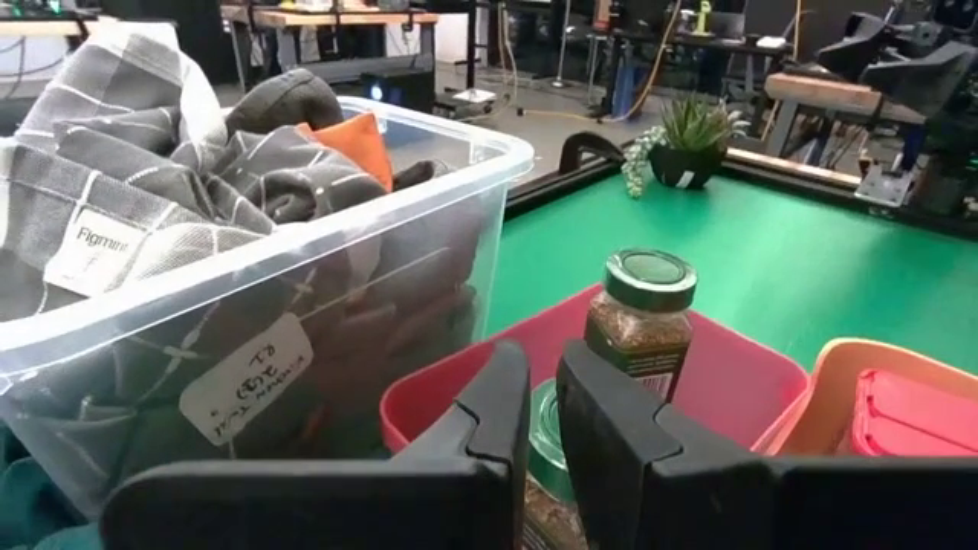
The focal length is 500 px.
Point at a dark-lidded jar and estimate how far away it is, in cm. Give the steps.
Location: (639, 329)
Edges: (592, 302), (693, 335)
Apparent size = √((693 - 592)² + (335 - 302)²) = 106 px
Physical size ≈ 5.2 cm
Depth = focal length × physical size / apparent size = 500 × 5.2 / 106 = 24.5 cm
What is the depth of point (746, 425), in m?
0.28
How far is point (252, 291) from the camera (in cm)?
16.8
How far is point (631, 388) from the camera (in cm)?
7.9
